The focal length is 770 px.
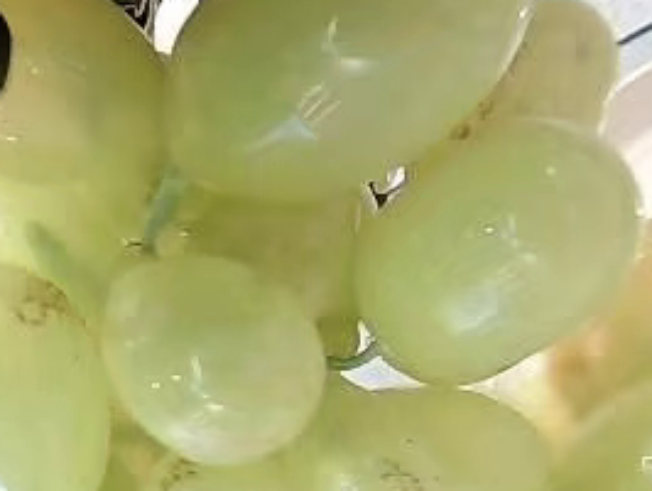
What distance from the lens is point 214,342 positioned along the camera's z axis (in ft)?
0.28

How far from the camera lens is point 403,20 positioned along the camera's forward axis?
0.08m

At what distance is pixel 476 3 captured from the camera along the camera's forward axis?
0.271 feet

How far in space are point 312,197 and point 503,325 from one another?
0.03m

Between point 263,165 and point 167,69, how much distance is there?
0.61 inches

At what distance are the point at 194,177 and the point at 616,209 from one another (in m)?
0.05

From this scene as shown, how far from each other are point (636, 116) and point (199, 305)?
28.4 centimetres

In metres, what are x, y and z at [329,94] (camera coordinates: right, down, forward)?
(0.000, -0.014, 0.080)

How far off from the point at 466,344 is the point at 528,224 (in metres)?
0.01

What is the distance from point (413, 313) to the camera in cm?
9.5

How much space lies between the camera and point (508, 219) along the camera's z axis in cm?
9.2

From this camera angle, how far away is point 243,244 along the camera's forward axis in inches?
3.66

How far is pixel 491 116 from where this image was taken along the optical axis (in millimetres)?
97

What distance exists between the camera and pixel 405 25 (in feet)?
0.26

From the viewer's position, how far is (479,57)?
0.09 metres

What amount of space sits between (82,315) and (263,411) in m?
0.03

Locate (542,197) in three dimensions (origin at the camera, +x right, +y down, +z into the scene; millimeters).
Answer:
(23, -5, 92)

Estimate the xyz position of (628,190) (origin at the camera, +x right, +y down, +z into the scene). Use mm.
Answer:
(34, -5, 99)
